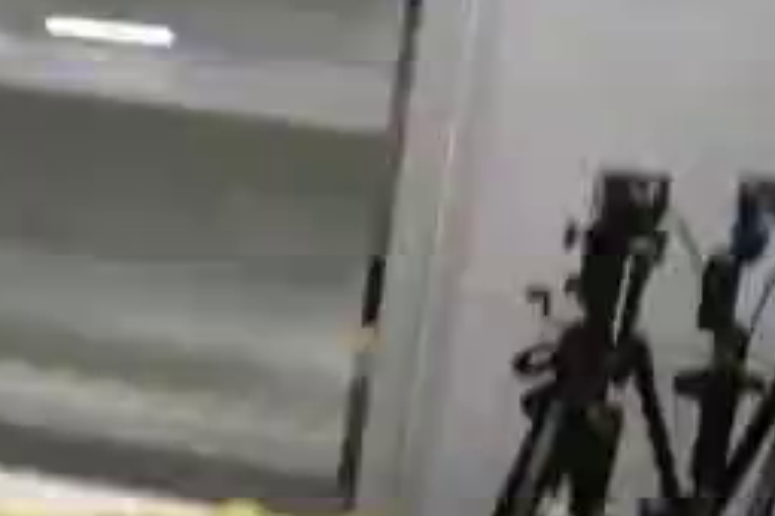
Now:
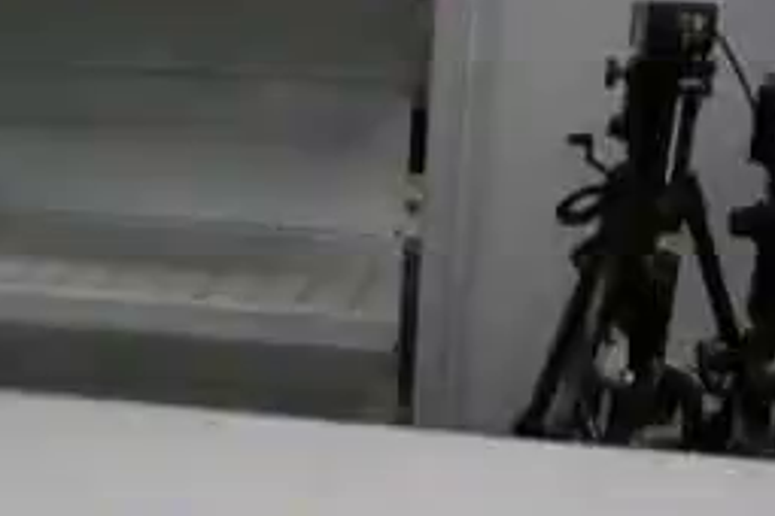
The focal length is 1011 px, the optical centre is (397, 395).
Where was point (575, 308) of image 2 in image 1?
[524, 454]
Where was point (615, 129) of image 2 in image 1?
[571, 286]
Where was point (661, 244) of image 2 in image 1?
[609, 398]
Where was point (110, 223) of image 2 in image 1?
[78, 333]
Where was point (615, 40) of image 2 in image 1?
[575, 204]
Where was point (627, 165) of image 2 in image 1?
[581, 322]
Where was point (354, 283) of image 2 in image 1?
[304, 411]
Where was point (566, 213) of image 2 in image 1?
[523, 365]
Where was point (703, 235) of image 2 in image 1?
[649, 395]
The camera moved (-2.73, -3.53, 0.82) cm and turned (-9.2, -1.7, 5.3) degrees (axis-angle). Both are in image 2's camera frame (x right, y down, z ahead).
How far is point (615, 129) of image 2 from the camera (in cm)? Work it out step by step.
Same point in image 1: (571, 286)
Lens distortion: small
With the camera's turn undone = (571, 286) rotated by (9.2, 1.7, -5.3) degrees = (589, 99)
Disparity in y = 99 - 129 = -30 px
Pixels from centre = 99 - 395 = -296 px
Depth = (focal length · move down - pixels from centre · move ahead) / disparity = (1011 · (-3.53) - (-296) · 0.82) / (-30) = (-3568.83 - (-242.72)) / (-30) = -3326.11 / (-30) = 110.9 cm
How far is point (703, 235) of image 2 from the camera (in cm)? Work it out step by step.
Same point in image 1: (649, 395)
Lens distortion: small
With the camera's turn undone = (649, 395) rotated by (9.2, 1.7, -5.3) degrees = (676, 205)
Disparity in y = 205 - 235 = -30 px
Pixels from centre = 205 - 395 = -190 px
Depth = (focal length · move down - pixels from centre · move ahead) / disparity = (1011 · (-3.53) - (-190) · 0.82) / (-30) = (-3568.83 - (-155.8)) / (-30) = -3413.03 / (-30) = 113.8 cm
